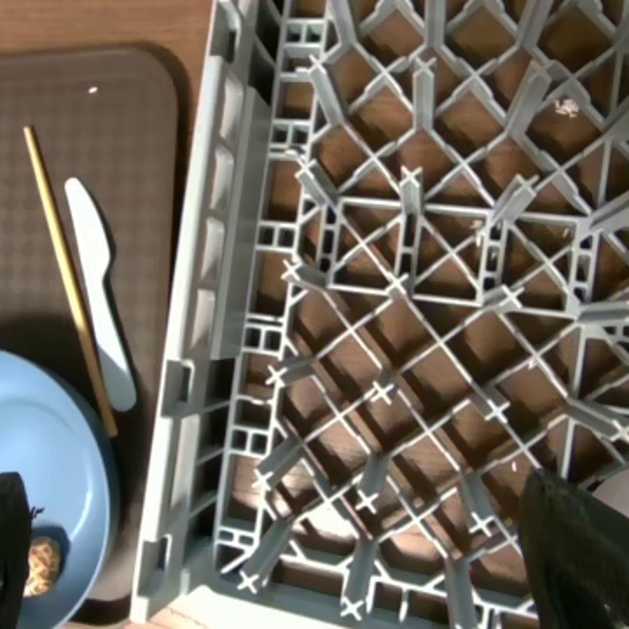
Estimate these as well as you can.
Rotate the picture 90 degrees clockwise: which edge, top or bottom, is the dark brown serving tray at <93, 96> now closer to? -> top
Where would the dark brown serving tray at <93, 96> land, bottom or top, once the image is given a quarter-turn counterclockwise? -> bottom
